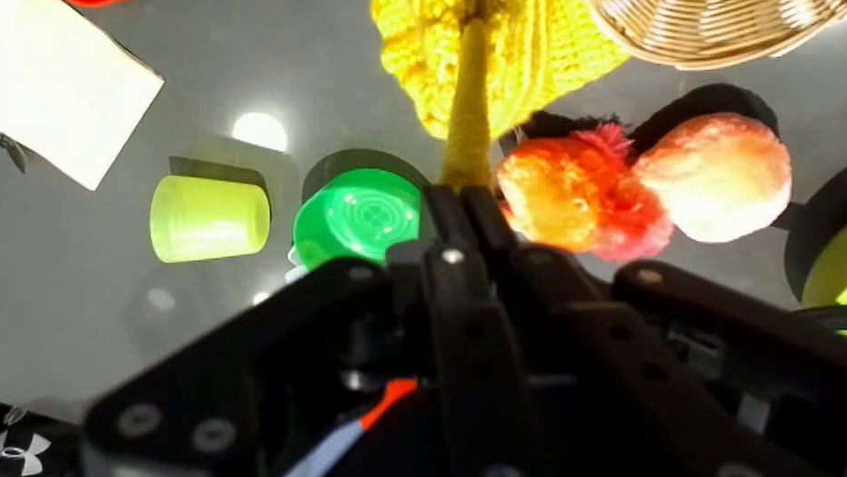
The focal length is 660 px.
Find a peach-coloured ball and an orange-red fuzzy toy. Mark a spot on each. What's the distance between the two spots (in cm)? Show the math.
Peach-coloured ball: at (717, 176), depth ≈ 40.2 cm
Orange-red fuzzy toy: at (559, 194), depth ≈ 43.5 cm
Difference in the image plane ≈ 8.6 cm
Depth difference = 43.5 - 40.2 = 3.3 cm
Distance = √(difference in the image plane² + depth difference²) = √(8.6² + 3.3²) = 9.2 cm
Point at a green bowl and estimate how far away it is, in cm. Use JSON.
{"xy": [351, 217], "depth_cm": 56.9}
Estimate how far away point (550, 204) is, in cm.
43.8
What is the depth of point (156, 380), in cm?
9.3
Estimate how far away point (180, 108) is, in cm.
56.6
